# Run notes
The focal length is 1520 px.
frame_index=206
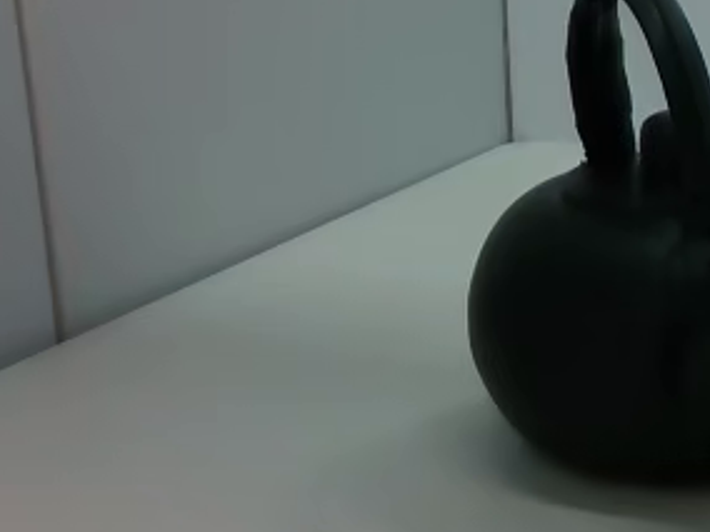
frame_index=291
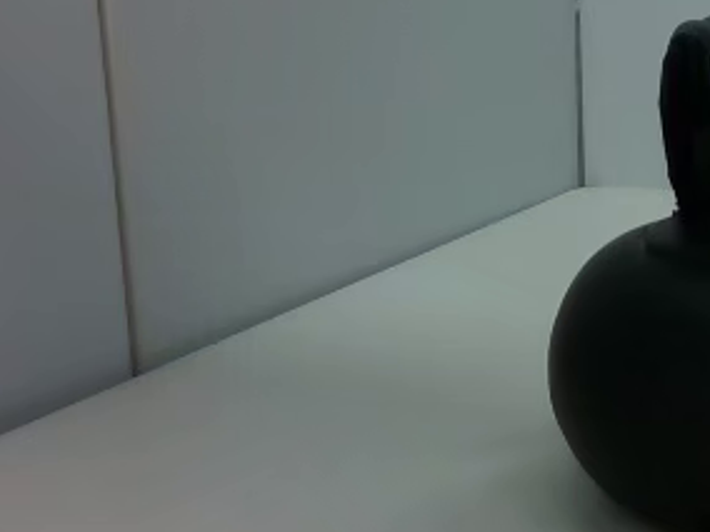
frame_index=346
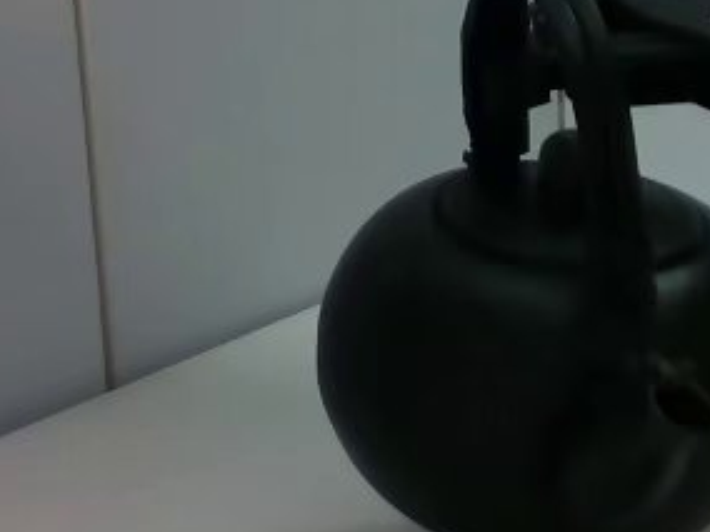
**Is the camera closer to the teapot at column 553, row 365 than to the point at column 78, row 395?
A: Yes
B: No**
A

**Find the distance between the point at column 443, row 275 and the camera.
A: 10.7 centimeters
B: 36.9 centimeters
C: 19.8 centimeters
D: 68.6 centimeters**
B

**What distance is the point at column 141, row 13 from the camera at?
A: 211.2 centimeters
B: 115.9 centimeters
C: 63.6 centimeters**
C

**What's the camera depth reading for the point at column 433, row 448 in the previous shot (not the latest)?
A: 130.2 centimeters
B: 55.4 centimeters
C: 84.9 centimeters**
B

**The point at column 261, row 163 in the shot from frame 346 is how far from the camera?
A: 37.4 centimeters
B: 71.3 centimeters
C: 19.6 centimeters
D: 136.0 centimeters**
B

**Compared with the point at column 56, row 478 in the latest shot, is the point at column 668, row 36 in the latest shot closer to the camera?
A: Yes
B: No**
A

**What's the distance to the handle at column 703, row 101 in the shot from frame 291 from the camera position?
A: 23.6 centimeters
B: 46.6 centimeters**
B

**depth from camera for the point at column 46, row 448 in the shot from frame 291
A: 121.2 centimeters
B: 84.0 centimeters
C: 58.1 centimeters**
C

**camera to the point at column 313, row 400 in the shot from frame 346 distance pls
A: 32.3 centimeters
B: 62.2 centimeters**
B

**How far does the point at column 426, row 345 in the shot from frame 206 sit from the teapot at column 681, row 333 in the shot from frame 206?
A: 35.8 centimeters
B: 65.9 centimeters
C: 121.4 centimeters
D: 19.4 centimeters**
D

